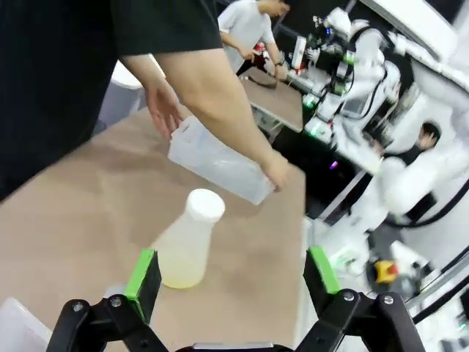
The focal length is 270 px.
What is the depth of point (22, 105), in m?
0.337
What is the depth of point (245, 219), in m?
0.630
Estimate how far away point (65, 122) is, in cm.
45.3
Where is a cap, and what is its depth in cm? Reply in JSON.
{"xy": [206, 205], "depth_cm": 35.0}
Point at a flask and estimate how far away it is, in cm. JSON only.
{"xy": [183, 246], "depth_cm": 37.6}
